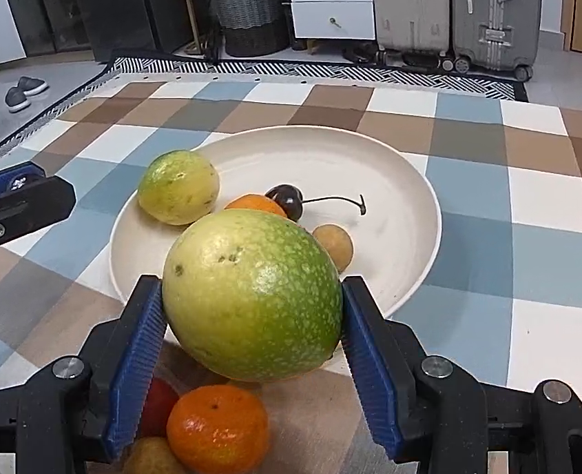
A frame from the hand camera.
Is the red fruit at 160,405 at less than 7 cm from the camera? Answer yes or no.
no
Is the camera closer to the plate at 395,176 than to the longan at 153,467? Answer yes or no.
no
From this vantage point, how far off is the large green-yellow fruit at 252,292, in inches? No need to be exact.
Roughly 4 in.
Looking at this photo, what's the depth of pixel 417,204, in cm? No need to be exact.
Estimated at 25 cm.
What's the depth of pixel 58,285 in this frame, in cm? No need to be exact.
About 26 cm.
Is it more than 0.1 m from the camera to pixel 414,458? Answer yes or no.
no
